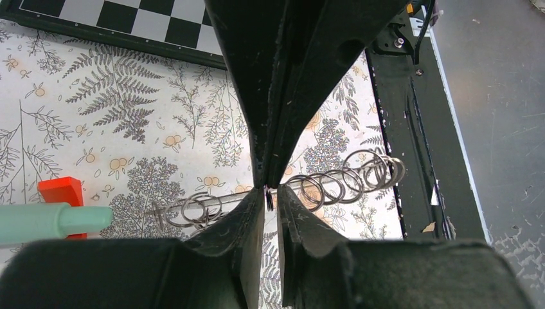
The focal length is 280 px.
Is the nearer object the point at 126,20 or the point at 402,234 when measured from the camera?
the point at 126,20

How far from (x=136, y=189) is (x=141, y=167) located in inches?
0.94

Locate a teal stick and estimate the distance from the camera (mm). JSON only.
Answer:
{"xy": [51, 221], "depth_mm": 227}

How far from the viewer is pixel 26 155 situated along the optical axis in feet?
0.874

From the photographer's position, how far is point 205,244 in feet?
0.234

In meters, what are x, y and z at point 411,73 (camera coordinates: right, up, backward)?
(0.207, 0.126, -0.412)

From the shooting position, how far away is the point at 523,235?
1.251 feet

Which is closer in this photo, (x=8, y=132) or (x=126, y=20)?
(x=8, y=132)

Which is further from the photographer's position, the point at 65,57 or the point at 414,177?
the point at 414,177

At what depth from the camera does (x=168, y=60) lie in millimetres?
328

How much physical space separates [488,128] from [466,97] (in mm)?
57

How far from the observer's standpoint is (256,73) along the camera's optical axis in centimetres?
7.8

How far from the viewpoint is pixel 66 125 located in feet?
0.925

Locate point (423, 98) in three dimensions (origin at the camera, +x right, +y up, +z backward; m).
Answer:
(0.221, 0.087, -0.404)

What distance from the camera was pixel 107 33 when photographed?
11.68 inches

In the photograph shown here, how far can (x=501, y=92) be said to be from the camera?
0.450m

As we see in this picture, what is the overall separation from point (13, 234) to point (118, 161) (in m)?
0.099

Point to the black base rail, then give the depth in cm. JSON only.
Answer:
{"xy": [411, 129], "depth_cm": 38.6}

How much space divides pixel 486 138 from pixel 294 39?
466 mm
